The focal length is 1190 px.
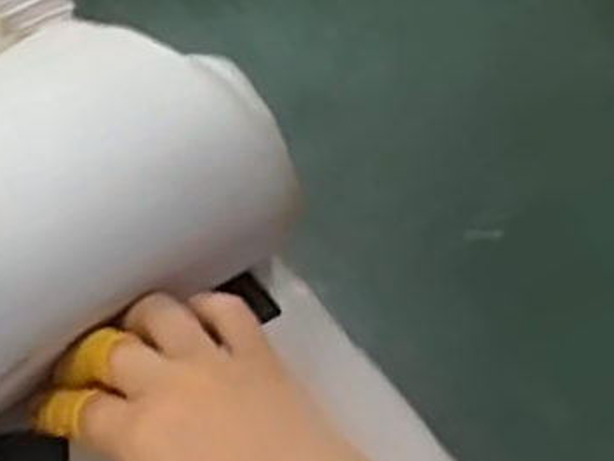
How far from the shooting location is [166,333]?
474 millimetres

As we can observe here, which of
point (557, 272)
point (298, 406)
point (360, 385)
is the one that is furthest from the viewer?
point (557, 272)

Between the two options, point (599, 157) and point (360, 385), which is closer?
point (360, 385)

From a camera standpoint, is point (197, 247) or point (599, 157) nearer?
point (197, 247)

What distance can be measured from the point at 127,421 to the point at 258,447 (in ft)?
0.162

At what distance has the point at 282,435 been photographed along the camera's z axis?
0.446 m

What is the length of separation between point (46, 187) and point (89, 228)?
0.077 ft

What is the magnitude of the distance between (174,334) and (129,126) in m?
0.084

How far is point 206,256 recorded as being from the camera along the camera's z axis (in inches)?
18.89

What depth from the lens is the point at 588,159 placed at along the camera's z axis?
65.3cm

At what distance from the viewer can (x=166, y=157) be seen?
0.466 metres

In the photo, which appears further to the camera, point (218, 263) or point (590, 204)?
point (590, 204)

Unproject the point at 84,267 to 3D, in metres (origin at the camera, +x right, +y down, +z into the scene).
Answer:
(-0.087, 0.014, 0.463)

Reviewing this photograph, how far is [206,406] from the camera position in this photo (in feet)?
1.476

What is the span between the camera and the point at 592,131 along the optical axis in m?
0.667

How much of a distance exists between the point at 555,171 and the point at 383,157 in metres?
0.092

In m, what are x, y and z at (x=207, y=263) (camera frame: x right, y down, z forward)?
(-0.040, 0.013, 0.482)

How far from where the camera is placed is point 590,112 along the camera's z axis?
0.675 meters

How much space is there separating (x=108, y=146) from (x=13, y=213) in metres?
0.044

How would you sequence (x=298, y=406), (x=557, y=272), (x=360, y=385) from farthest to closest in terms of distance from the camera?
1. (x=557, y=272)
2. (x=360, y=385)
3. (x=298, y=406)

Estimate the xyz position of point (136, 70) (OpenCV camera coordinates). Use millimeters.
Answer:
(-71, -66, 488)

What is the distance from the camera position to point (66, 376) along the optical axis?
0.485 m
